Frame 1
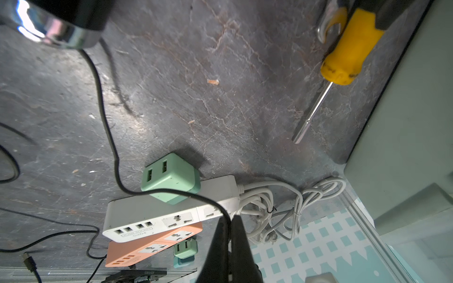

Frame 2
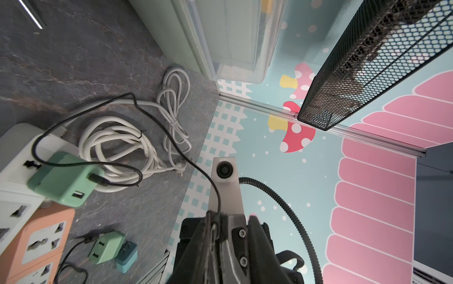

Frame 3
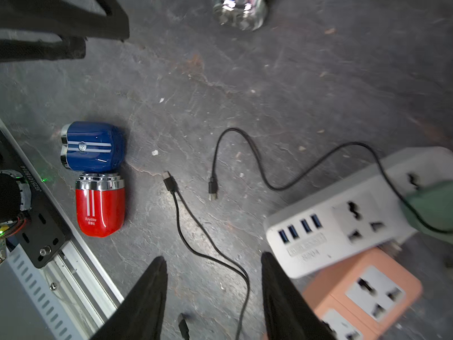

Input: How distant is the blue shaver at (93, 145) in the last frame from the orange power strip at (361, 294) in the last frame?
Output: About 293 mm apart.
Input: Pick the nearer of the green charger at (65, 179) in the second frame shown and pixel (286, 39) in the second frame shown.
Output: The green charger at (65, 179) in the second frame shown, by the look of it.
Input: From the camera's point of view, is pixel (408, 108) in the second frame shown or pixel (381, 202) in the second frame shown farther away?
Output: Pixel (381, 202) in the second frame shown is the more distant one.
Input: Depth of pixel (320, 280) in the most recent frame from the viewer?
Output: Looks like 197 mm.
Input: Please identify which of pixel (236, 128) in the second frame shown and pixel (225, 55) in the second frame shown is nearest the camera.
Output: Pixel (225, 55) in the second frame shown.
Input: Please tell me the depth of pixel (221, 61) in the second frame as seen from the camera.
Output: The camera is 298 mm from pixel (221, 61) in the second frame.
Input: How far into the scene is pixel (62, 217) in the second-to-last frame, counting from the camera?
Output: Close to 194 mm.
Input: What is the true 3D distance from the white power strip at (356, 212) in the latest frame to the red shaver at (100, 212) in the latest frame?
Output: 253 mm or so.
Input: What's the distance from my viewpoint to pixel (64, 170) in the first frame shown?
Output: 139 mm from the camera.
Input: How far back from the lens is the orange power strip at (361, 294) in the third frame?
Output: It's 176 mm away.
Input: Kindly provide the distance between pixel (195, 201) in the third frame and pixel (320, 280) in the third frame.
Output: 147 mm or so.
